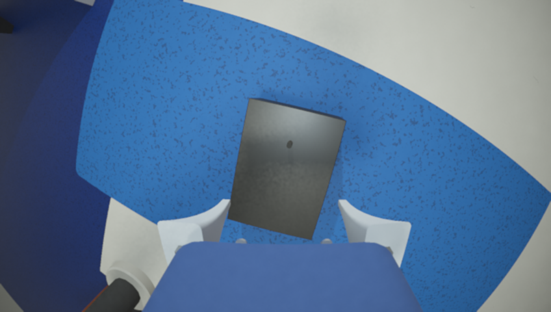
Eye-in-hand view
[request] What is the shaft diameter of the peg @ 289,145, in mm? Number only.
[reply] 4
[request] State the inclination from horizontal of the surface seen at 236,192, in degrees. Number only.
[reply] 0
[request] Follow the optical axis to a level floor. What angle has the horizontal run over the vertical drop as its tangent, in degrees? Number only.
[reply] 15
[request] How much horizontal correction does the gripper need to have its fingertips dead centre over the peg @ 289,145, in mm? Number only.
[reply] 30
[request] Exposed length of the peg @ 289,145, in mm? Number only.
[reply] 12
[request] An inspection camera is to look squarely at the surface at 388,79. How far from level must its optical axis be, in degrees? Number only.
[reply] 86
